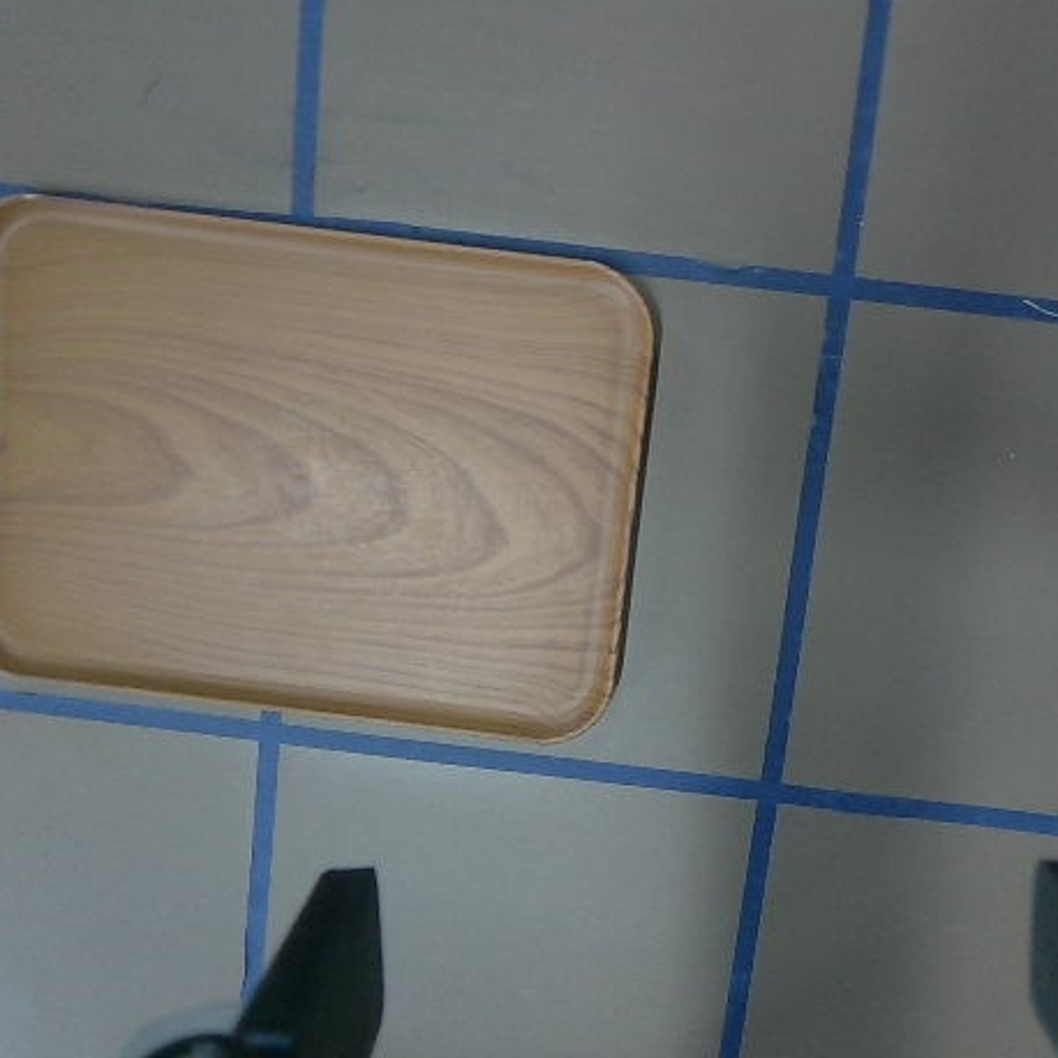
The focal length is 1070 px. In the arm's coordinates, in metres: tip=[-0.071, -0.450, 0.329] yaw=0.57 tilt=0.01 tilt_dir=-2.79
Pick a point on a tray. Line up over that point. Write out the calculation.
Tray: at (289, 467)
Spot straight below the gripper: (658, 549)
Gap right in the image ≈ -0.171 m
Gap up in the image ≈ 0.042 m
Image right, in the arm's axes = (cos(yaw), sin(yaw)) = (cos(0.57), sin(0.57)) = (0.842, 0.540)
Image up, in the arm's axes = (-sin(yaw), cos(yaw)) = (-0.540, 0.842)
Move = gap right × image right + gap up × image up = -0.171 × (0.842, 0.540) + 0.042 × (-0.540, 0.842) = (-0.167, -0.057) m
Target = tip + move = (-0.071, -0.450) + (-0.167, -0.057) = (-0.238, -0.507) m
Length of the move = √((-0.167)² + (-0.057)²) = 0.176 m
Lined up already (within 0.02 m)? 0.176 ≥ 0.02, so no
